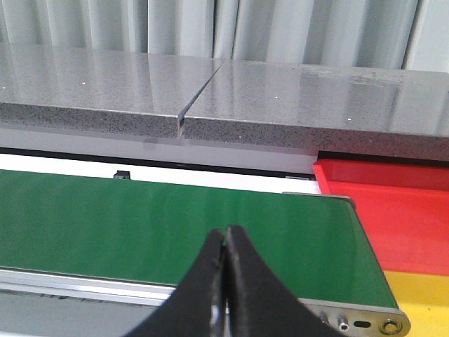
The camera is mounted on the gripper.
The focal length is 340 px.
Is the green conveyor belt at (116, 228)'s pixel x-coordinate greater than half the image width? No.
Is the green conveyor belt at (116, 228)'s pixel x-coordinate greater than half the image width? No.
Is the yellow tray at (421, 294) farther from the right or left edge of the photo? Left.
